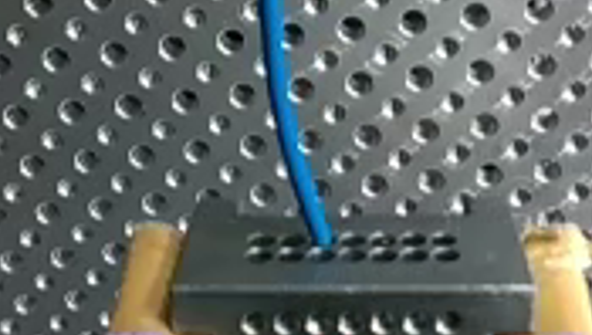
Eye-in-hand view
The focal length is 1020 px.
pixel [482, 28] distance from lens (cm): 32
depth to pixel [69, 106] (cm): 36
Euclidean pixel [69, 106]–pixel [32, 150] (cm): 2
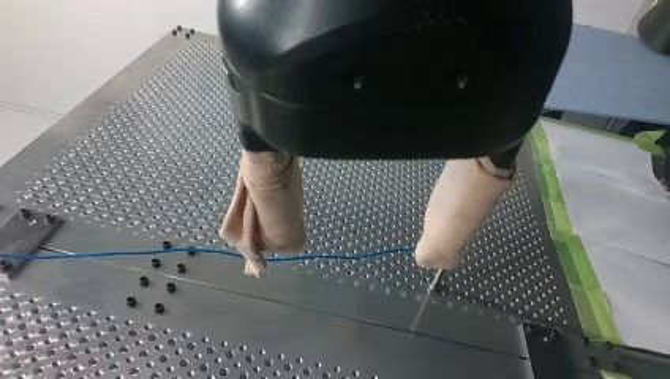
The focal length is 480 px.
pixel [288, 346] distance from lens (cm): 51
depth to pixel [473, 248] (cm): 69
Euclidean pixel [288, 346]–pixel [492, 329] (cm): 25
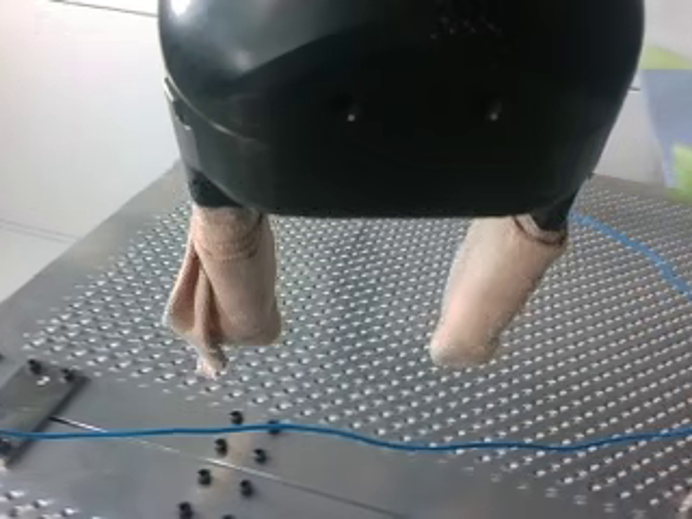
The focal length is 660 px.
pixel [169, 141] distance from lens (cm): 169
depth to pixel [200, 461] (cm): 46
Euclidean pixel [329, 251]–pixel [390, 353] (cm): 18
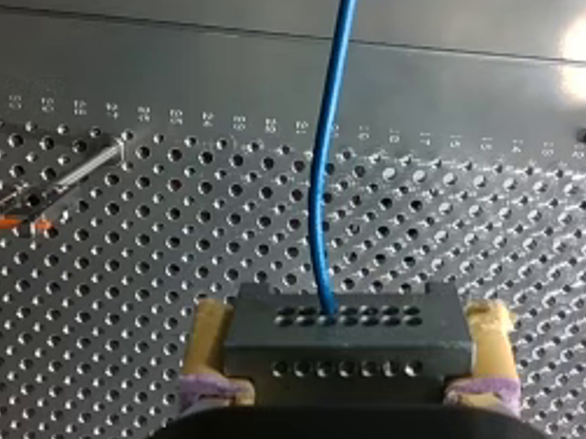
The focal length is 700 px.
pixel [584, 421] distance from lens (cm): 50
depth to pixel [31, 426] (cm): 53
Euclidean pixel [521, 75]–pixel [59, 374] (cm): 38
